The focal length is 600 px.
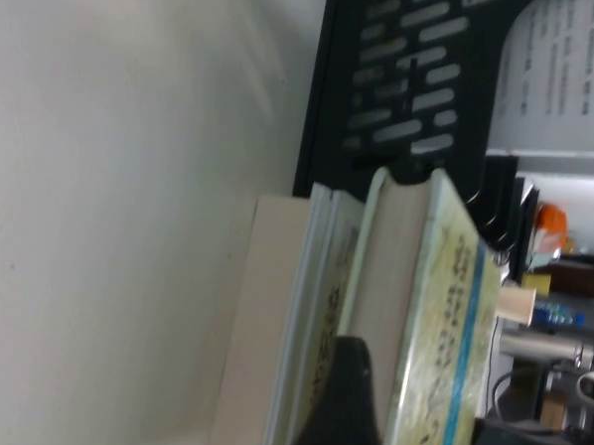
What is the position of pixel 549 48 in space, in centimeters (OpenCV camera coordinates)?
(13.4, -9.3, 32.3)

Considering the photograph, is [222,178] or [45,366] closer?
[45,366]

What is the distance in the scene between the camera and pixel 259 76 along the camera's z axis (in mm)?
295

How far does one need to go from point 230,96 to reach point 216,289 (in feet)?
0.29

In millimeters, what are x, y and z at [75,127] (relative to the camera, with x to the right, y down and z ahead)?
(-71, -30, 194)

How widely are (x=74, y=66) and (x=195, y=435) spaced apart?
0.17 m

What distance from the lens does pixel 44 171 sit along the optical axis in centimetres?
18.4

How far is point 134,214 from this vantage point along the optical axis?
0.730 feet

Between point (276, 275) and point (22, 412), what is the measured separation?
13.2 centimetres

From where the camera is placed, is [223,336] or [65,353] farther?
[223,336]

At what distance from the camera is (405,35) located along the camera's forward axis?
0.35m

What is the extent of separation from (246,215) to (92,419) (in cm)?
12.1

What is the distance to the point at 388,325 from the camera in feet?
0.64

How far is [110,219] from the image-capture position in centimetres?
21.2

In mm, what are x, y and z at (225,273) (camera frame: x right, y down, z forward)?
(-34, 24, 284)

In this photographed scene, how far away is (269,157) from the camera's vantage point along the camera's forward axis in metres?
0.31

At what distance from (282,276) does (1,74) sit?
157 millimetres

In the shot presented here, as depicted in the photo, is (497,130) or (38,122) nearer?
(38,122)

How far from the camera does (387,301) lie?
0.650 feet

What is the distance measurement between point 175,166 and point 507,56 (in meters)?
0.20

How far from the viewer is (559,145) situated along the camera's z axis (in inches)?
12.23
